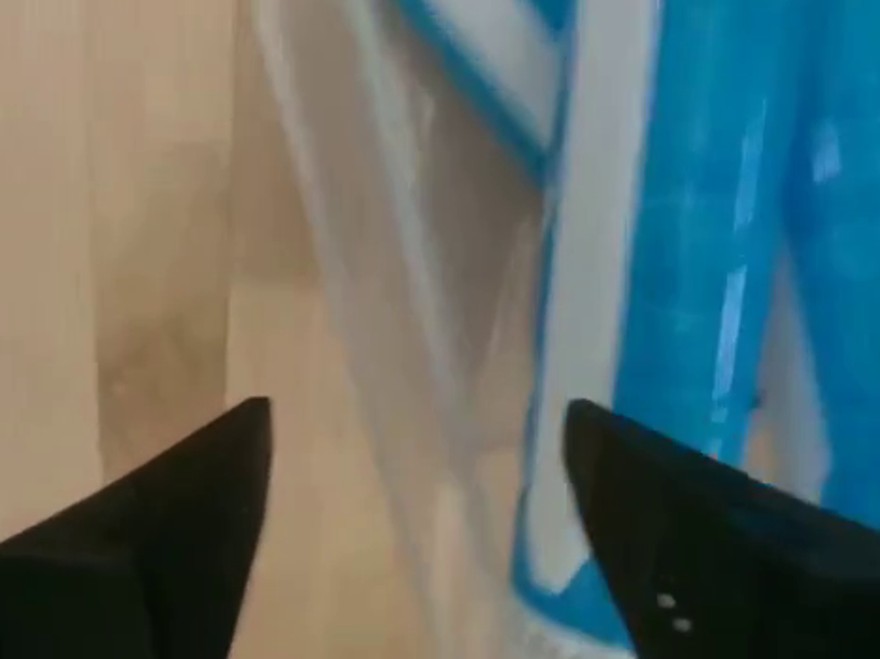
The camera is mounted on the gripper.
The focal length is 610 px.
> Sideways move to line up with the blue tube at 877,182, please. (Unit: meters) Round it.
right 0.10
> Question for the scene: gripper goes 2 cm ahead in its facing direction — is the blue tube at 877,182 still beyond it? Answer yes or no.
yes
